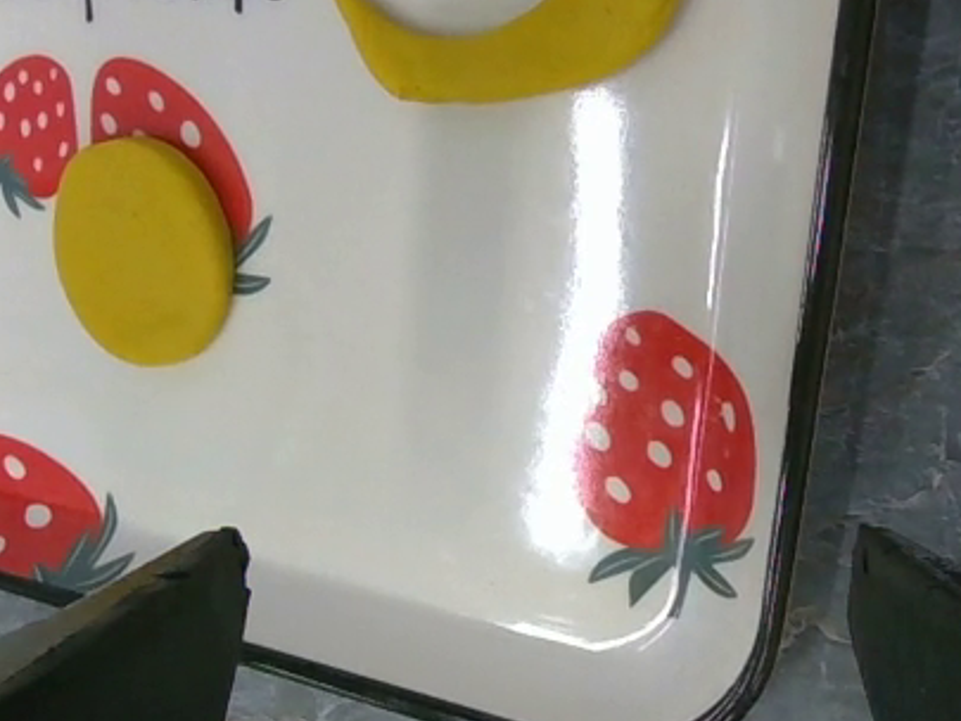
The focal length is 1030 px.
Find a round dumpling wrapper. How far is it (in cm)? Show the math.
Location: (143, 250)
Edges: (144, 136), (144, 366)
Span in pixels = 366 - 136 = 230 px
Real span: about 5.5 cm
Depth = focal length * real span / span in pixels = 1030 * 5.5 / 230 = 24.6 cm
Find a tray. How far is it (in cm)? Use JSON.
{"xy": [456, 480], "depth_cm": 23.5}
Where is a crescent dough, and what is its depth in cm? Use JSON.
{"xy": [535, 24], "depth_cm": 19.5}
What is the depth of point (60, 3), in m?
0.241
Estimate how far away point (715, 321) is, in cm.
20.0
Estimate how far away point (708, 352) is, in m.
0.203
